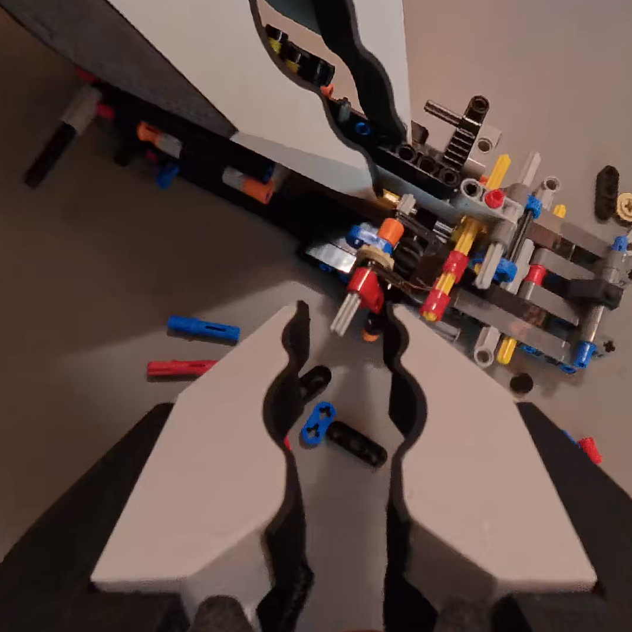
Comparing pixel (x=233, y=25) with the black link @ (x=357, y=443), the object at greater depth is the black link @ (x=357, y=443).
Seen from the camera, pixel (x=82, y=589) lies at a depth of 0.061 m.
From the viewpoint of this photo, pixel (x=272, y=579) is 0.071 m away.
Of pixel (x=61, y=14) and the model @ (x=516, y=272), the one with the larger depth is the model @ (x=516, y=272).
The estimated depth of pixel (x=460, y=9) from the camera is 0.219 m.
The distance between the lens and the red bush @ (x=360, y=287) is 0.145 m.
As the crow flies, the red bush @ (x=360, y=287) to pixel (x=460, y=9) is 0.155 m.
The z-distance from the camera to pixel (x=501, y=327) is 0.167 m.
